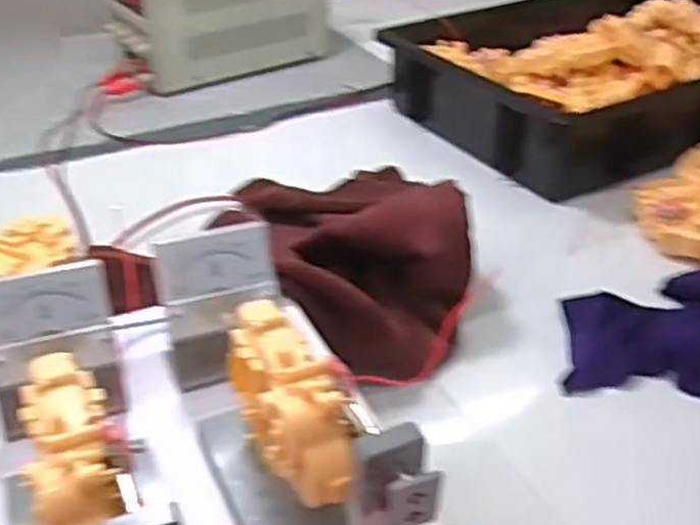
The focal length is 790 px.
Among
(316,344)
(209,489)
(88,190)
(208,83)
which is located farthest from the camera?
(208,83)

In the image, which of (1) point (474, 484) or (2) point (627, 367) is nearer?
(1) point (474, 484)

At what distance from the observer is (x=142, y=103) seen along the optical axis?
924 millimetres

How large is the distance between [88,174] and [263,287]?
41.8 centimetres

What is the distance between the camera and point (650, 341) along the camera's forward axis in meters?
0.557

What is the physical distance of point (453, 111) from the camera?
2.753 feet

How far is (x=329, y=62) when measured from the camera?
1081 mm

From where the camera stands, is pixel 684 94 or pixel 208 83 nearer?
pixel 684 94

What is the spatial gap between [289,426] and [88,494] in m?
0.081

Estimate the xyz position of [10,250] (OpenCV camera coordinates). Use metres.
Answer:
(-0.267, -0.010, 0.609)

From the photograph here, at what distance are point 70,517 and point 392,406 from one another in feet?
0.881

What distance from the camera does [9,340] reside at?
1.255ft

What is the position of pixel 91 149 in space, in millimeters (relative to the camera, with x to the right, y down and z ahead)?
(-276, -120, 833)

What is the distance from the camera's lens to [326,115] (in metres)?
0.903

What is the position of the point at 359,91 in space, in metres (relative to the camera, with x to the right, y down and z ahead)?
(0.011, -0.209, 0.974)

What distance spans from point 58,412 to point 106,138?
59.9 centimetres

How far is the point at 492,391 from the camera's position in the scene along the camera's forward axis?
0.537 m

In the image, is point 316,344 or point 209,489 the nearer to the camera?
point 209,489

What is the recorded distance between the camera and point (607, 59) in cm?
91.6

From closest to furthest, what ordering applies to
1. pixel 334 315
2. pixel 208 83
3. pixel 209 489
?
pixel 209 489 < pixel 334 315 < pixel 208 83

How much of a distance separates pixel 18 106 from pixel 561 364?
75.8cm

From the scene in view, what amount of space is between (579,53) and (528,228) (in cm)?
29.6

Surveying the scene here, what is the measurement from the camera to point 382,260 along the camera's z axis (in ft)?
1.841
